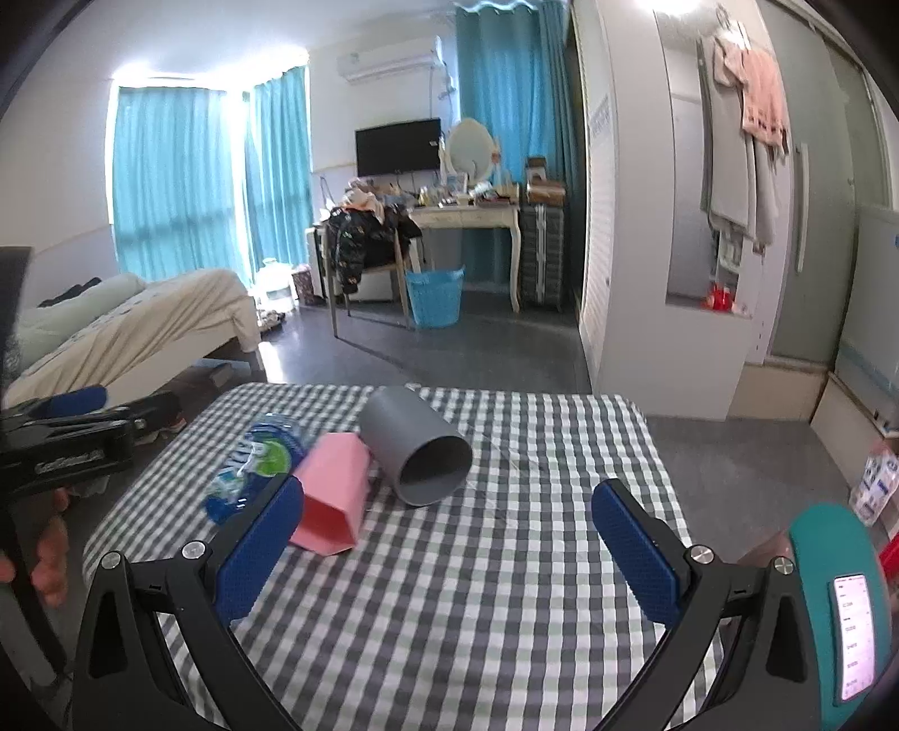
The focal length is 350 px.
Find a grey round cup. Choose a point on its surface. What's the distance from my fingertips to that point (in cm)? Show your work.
Where the fingertips would meet: at (451, 474), depth ≈ 12.9 cm
Grey round cup: at (394, 427), depth ≈ 27.8 cm
Forward = object depth - fingertip depth = 27.8 - 12.9 = 14.9 cm
Right of the fingertips ≈ -4.5 cm
Down from the fingertips ≈ 0.3 cm
Distance = √(forward² + right² + down²) = √(14.9² + (-4.5)² + 0.3²) = 15.6 cm
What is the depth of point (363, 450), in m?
0.293
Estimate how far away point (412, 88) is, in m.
2.046
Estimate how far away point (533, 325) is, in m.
2.086
